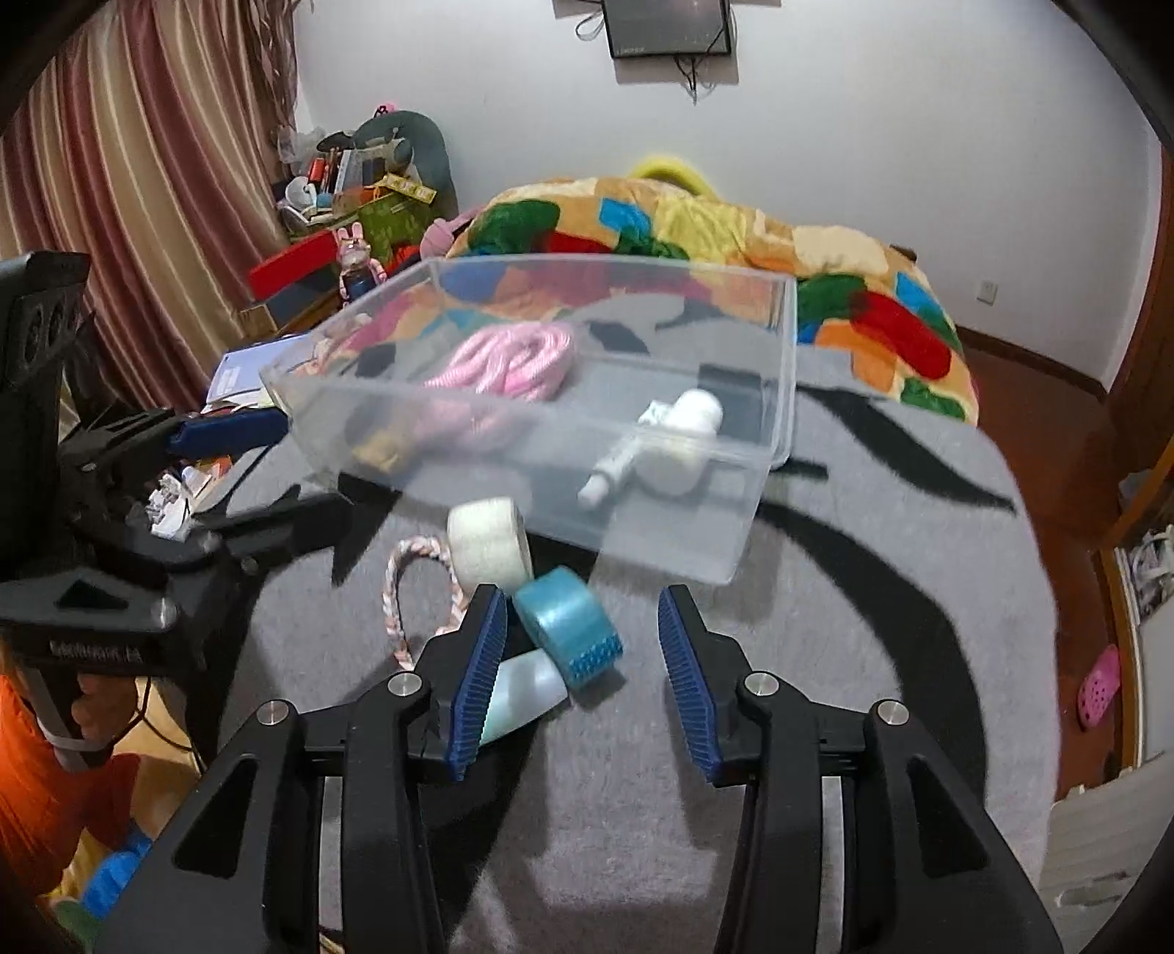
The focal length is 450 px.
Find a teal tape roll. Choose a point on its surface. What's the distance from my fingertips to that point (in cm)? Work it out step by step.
Where the fingertips would meet: pixel (580, 613), depth ~ 12.9 cm
Teal tape roll: pixel (560, 614), depth ~ 13.1 cm
Forward = object depth - fingertip depth = 13.1 - 12.9 = 0.2 cm
Right of the fingertips ~ -0.6 cm
Down from the fingertips ~ 0.1 cm
Distance = sqrt(forward**2 + right**2 + down**2) = sqrt(0.2**2 + (-0.6)**2 + 0.1**2) = 0.6 cm
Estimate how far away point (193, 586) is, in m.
0.076
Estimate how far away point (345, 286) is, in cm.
100.5
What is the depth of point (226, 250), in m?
1.172
